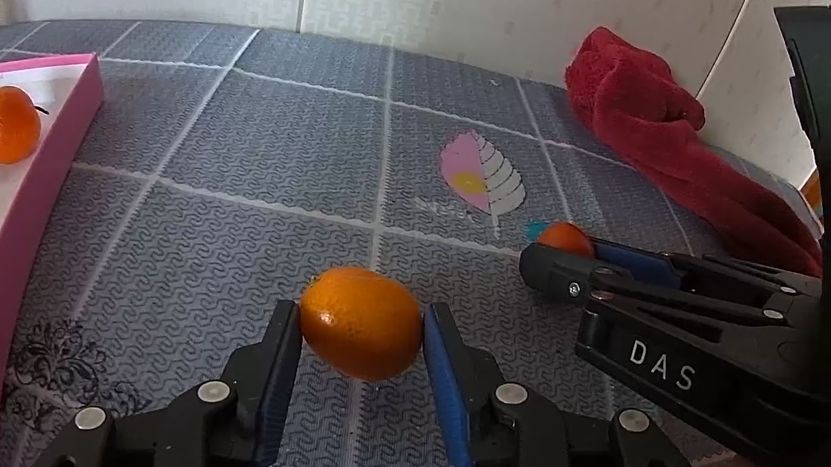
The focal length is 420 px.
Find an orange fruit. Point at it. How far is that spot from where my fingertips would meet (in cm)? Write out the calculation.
Where the fingertips would meet: pixel (359, 311), depth: about 13.1 cm
Orange fruit: pixel (357, 318), depth: about 11.2 cm
Ahead = object depth - fingertip depth = 11.2 - 13.1 = -1.9 cm
Right of the fingertips: about 0.0 cm
Down from the fingertips: about -0.3 cm
Distance = sqrt(ahead^2 + right^2 + down^2) = sqrt((-1.9)^2 + 0.0^2 + (-0.3)^2) = 1.9 cm
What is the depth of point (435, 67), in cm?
30.1
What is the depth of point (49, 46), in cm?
24.9
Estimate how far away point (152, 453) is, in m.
0.063
